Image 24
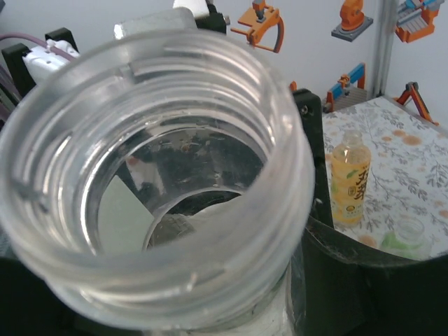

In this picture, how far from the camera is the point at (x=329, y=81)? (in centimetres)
87.8 cm

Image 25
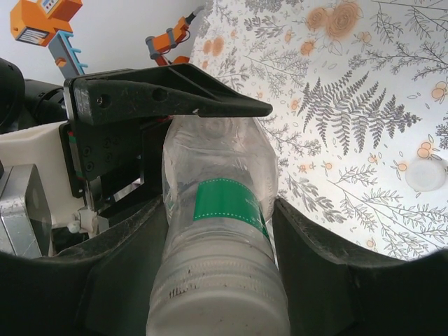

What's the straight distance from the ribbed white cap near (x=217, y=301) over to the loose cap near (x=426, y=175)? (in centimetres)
28.5 cm

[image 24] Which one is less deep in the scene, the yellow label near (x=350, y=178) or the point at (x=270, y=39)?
The yellow label near (x=350, y=178)

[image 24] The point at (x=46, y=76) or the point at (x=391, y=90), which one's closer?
The point at (x=46, y=76)

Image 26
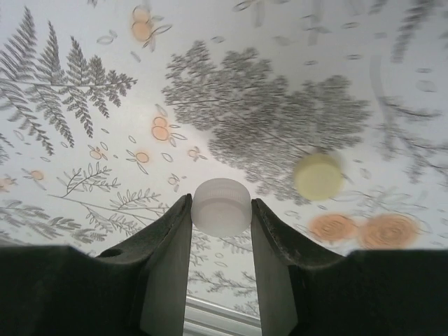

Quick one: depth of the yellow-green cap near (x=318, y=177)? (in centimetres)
17.1 cm

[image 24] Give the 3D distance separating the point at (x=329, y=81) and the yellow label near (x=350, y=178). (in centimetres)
52.4 cm

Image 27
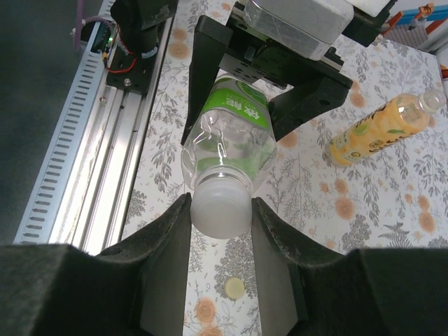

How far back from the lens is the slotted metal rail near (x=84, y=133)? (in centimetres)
43.2 cm

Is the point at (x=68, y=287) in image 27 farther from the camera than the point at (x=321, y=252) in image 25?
Nope

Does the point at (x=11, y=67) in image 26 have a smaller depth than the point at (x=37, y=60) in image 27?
Yep

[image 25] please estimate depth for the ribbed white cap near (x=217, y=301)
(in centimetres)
8.5 cm

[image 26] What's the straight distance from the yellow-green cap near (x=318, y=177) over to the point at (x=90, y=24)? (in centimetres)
15.7 cm

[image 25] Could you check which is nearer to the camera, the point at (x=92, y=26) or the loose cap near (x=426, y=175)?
The loose cap near (x=426, y=175)

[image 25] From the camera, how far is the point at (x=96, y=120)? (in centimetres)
14.7 cm

